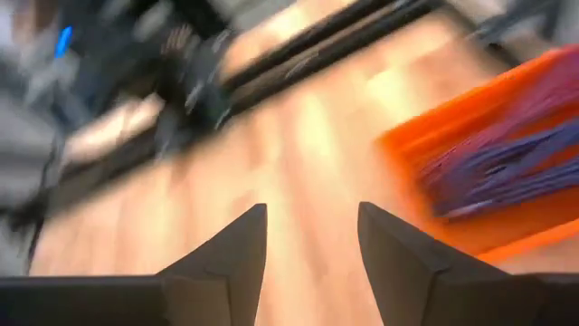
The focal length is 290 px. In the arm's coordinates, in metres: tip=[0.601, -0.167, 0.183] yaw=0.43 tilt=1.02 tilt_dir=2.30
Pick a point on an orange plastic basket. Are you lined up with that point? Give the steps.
Orange plastic basket: at (479, 237)
Where the gripper would land, going straight down: (392, 296)
Gap right in the image ≈ 0.072 m
Gap up in the image ≈ 0.027 m
Image right, in the arm's axes = (cos(yaw), sin(yaw)) = (cos(0.43), sin(0.43)) = (0.909, 0.417)
Image up, in the arm's axes = (-sin(yaw), cos(yaw)) = (-0.417, 0.909)
Move = gap right · image right + gap up · image up = 0.072 · (0.909, 0.417) + 0.027 · (-0.417, 0.909) = (0.054, 0.055) m
New position = tip + move = (0.601, -0.167) + (0.054, 0.055) = (0.655, -0.112) m
Distance to move = √(0.054² + 0.055²) = 0.077 m
Lined up (within 0.02 m)? 0.077 ≥ 0.02, so no
